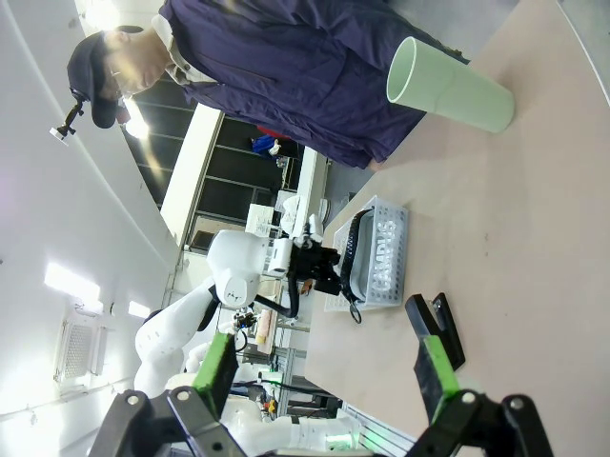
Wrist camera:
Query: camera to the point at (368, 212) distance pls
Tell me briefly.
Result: Approximately 67.1 cm.
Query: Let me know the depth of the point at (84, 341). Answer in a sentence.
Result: The depth is 270.5 cm.
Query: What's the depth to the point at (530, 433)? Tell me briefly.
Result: Close to 7.2 cm.
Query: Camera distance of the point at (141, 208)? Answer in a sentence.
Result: The point at (141, 208) sits about 406.5 cm away.
